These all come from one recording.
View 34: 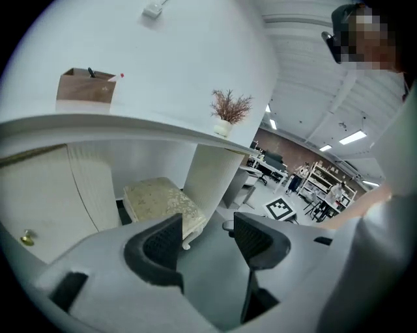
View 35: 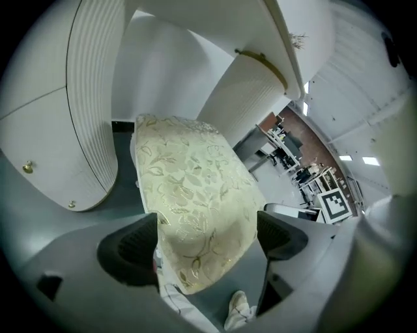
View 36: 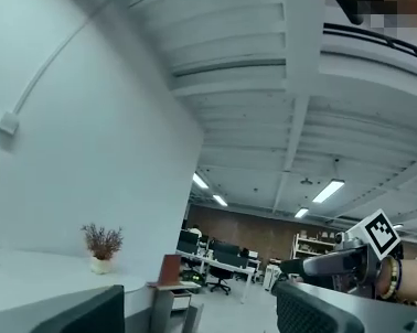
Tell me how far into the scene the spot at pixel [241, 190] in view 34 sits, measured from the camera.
1.54 m
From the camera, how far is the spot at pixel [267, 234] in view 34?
0.05 m
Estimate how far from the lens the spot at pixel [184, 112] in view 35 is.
0.73 m
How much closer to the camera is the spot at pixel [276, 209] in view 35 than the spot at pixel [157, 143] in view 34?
0.48 m
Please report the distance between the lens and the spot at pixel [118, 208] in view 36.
1.16 m
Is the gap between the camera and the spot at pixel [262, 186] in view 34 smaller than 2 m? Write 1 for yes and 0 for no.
0
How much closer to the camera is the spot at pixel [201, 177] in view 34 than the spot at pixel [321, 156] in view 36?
1.86 m
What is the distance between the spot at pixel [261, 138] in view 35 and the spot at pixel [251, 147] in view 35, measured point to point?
0.21 m
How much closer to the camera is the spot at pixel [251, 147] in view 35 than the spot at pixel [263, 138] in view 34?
4.44 m
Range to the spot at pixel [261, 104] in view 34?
1.35 m
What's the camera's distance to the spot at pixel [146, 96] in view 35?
0.48 m
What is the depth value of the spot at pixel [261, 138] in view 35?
1.24 m
